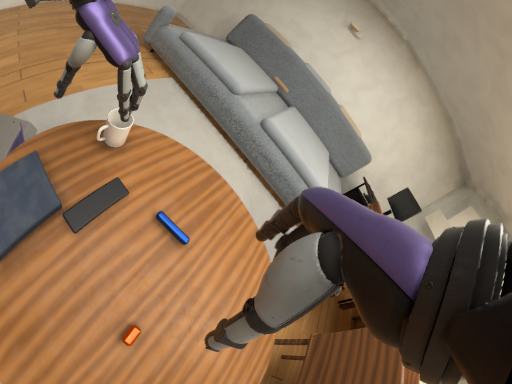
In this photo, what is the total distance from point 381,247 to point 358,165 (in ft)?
10.045

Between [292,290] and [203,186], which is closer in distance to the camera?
[292,290]

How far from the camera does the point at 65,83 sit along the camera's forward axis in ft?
0.742

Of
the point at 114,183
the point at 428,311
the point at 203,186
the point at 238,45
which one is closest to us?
the point at 428,311

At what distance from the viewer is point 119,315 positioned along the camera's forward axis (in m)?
0.320

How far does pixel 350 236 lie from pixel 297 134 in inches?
78.58

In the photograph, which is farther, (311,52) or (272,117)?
(311,52)

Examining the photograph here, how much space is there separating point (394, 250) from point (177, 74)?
2062mm

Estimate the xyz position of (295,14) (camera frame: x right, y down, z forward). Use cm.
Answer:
(64.0, -287.6, 217.6)

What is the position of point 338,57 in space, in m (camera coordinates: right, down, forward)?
(1.295, -2.112, 2.353)

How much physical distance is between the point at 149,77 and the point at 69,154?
4.762ft

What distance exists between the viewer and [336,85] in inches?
102.48

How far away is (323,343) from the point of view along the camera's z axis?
0.653m

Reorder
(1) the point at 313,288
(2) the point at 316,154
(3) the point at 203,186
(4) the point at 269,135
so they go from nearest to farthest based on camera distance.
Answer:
(1) the point at 313,288 → (3) the point at 203,186 → (4) the point at 269,135 → (2) the point at 316,154

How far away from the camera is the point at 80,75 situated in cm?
83.6

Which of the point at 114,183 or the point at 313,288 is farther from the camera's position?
the point at 114,183

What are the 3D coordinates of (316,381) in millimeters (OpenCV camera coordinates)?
(246, 769, 493)

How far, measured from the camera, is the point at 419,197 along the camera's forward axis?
2.865 m

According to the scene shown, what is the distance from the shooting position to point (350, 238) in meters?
0.105

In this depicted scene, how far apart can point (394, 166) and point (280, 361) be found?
3375 mm

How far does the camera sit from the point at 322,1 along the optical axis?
6.235ft

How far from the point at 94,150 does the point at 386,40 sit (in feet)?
12.057

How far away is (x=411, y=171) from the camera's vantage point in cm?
273.6
